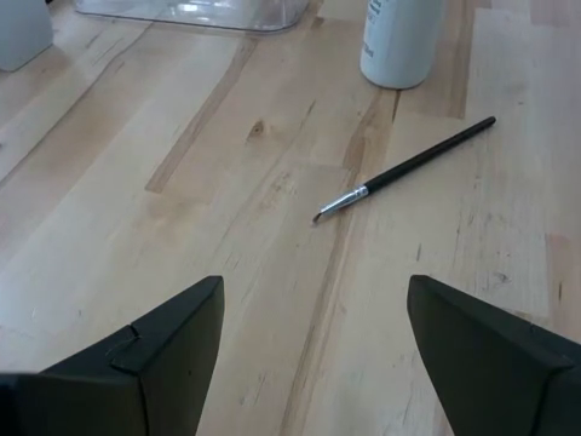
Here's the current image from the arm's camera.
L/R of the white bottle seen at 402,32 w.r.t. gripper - right
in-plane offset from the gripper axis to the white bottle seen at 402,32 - right by 6.2 centimetres and up by 8.3 centimetres
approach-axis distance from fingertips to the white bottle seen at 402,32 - 16.7 centimetres
